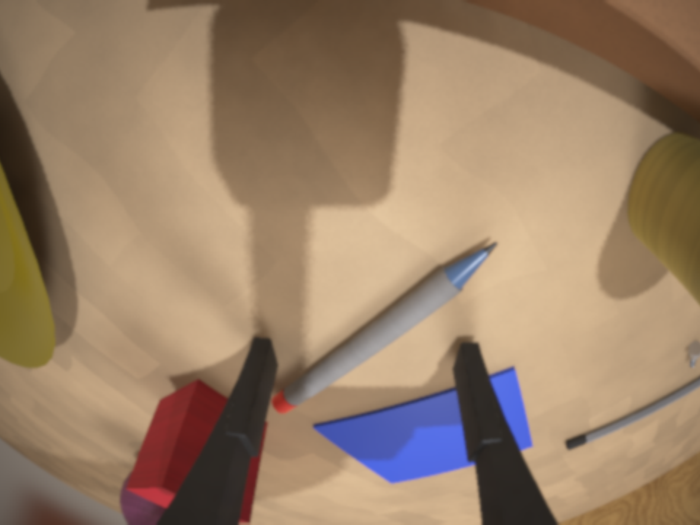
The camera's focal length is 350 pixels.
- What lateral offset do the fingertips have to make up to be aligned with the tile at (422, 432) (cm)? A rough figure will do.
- About 3 centimeters to the right, I think.
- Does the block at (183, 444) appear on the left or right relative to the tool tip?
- left
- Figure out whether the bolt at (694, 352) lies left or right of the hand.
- Right.
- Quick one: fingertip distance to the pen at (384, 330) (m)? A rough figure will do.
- Around 0.02 meters to the pen at (384, 330).
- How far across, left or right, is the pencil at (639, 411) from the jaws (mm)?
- 181 millimeters to the right or so.
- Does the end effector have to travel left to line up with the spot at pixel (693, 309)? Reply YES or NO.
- NO
